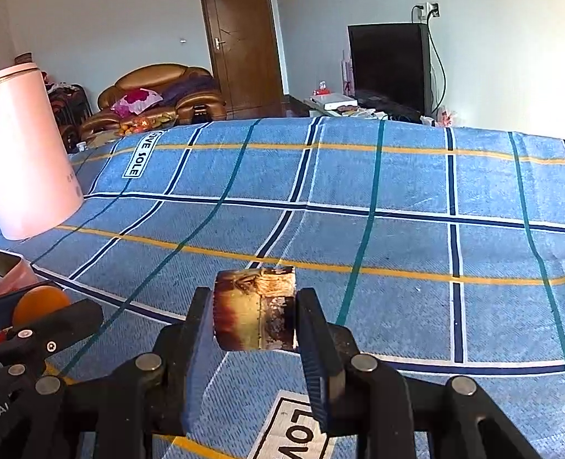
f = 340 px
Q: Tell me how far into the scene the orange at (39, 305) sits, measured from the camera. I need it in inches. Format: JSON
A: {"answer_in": 5.3}
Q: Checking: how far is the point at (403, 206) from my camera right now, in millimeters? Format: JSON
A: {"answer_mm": 302}
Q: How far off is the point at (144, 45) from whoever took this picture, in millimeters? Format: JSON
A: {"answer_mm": 3450}
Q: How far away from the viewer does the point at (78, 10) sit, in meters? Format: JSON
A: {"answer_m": 2.952}
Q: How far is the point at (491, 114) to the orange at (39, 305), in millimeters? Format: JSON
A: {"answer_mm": 1537}
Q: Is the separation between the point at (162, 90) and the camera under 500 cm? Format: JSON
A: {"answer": true}
